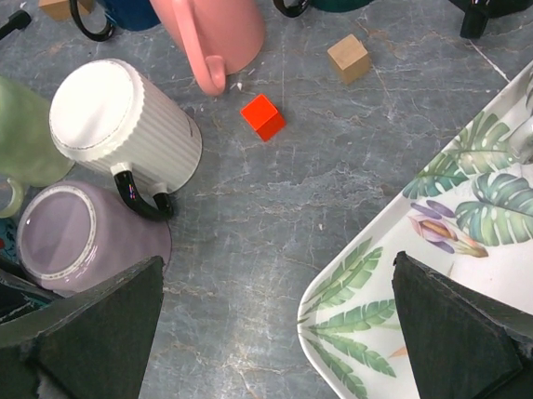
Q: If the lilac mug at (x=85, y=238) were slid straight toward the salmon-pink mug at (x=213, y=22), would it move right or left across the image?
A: Right
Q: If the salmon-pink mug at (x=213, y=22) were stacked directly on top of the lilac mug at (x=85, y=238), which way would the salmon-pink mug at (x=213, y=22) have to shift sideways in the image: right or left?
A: Left
